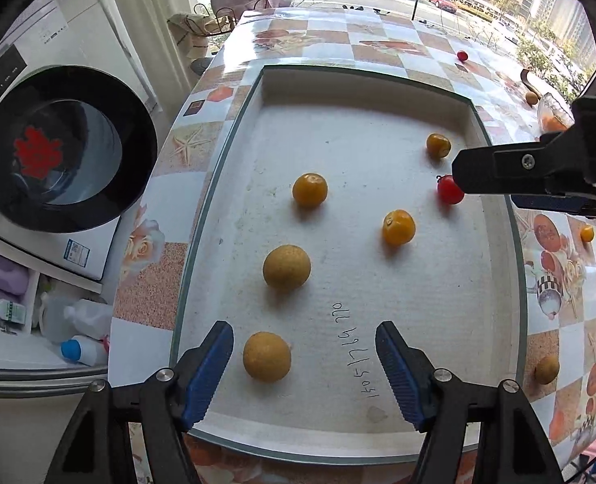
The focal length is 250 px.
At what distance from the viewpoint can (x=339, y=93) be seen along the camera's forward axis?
0.703 feet

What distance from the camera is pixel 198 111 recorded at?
0.228 metres

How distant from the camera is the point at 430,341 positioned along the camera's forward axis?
13.6 cm

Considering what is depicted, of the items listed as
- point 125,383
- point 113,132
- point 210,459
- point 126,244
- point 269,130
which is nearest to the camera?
point 210,459

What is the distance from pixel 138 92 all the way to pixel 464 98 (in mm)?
1319

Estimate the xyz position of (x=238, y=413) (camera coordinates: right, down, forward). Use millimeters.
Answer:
(-38, 106, 126)

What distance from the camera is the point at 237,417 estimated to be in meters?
0.125

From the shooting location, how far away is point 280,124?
0.207 metres

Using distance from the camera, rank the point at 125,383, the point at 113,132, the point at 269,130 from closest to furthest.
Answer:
the point at 125,383 < the point at 269,130 < the point at 113,132

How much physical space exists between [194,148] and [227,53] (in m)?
0.206

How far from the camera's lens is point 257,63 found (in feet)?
0.849

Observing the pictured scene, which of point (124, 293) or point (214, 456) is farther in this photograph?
point (124, 293)

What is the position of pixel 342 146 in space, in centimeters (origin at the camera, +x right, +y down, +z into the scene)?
(3.6, -7.9, 19.3)

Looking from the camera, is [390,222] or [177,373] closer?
[177,373]

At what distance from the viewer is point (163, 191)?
192mm

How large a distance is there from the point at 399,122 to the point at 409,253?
0.432 ft

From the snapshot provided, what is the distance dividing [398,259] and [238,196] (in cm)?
12.1

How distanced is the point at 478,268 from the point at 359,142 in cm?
13.8

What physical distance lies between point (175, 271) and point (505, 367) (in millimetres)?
242

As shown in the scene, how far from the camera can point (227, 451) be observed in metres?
0.116

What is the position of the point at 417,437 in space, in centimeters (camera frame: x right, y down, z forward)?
(7.7, 12.5, 11.1)

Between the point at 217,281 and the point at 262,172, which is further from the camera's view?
the point at 262,172

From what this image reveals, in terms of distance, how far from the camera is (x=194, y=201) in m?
0.184
